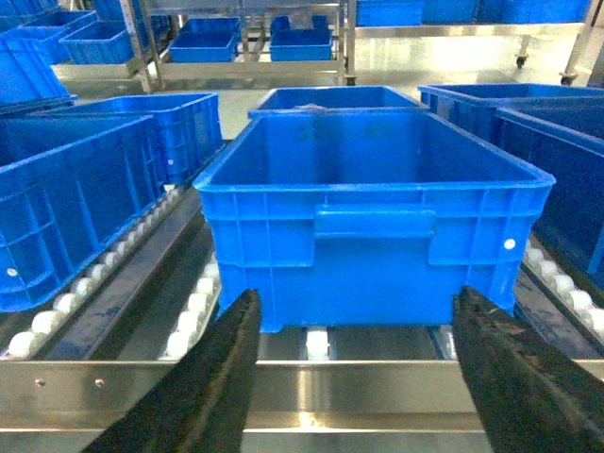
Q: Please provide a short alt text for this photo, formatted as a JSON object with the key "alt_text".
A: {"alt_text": "Plastic containers resting on roller conveyors, with two dark gripper fingers in the foreground"}
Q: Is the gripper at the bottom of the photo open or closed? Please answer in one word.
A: Open
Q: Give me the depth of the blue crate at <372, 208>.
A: I'd estimate 32.8 centimetres.
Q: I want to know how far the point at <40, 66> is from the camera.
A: I'd estimate 101.2 centimetres.
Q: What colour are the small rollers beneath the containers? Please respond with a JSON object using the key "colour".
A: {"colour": "white"}
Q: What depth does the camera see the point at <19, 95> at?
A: The depth is 93.8 centimetres.
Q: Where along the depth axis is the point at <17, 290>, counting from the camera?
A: Roughly 42.2 centimetres.
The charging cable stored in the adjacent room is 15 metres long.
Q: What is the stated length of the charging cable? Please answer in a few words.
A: 15 metres
